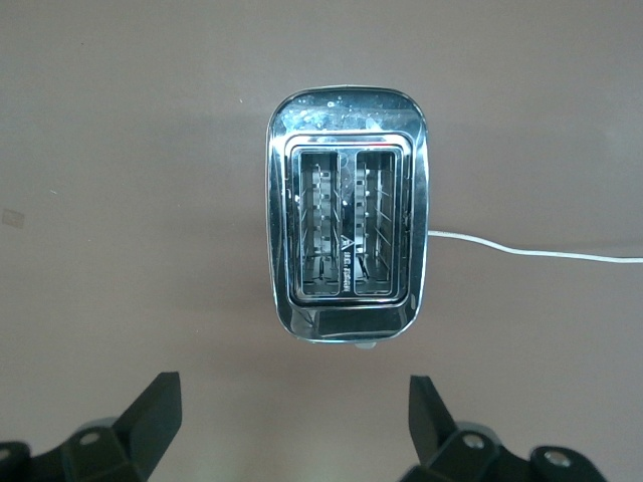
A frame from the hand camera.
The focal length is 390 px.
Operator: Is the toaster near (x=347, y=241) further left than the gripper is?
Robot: No
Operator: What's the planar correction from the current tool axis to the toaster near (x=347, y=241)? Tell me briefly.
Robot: Move 1.4 inches right and 1.4 inches up.
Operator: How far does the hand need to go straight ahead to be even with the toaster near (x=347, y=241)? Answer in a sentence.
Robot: The gripper's remaining advance to be level with the toaster near (x=347, y=241) is 8.7 inches.
